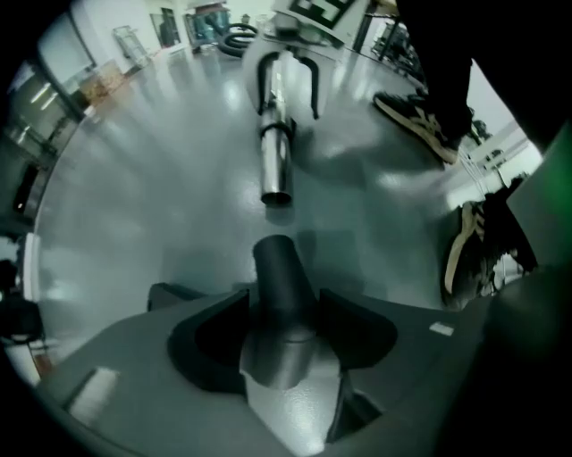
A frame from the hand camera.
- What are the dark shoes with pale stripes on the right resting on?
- The grey floor
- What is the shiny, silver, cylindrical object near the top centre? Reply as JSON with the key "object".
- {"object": "metal tube"}
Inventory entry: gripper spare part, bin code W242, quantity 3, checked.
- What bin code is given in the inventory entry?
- The bin code is W242.
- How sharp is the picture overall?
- Rather soft and blurry
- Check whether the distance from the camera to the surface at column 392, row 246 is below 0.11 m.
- No
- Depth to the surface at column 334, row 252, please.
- Somewhere near 0.137 m.
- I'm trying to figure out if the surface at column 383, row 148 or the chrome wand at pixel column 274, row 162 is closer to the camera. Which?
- Should be the chrome wand at pixel column 274, row 162.
